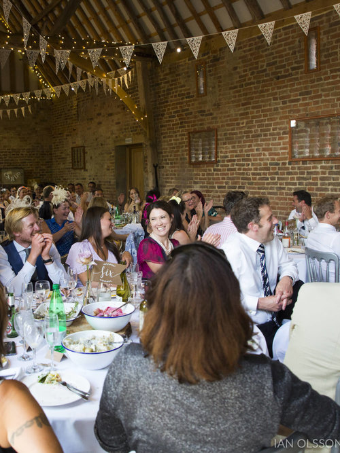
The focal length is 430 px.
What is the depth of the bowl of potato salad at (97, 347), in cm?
186.5
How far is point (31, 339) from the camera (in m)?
1.935
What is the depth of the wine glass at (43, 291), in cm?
264.3
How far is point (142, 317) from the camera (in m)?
2.319
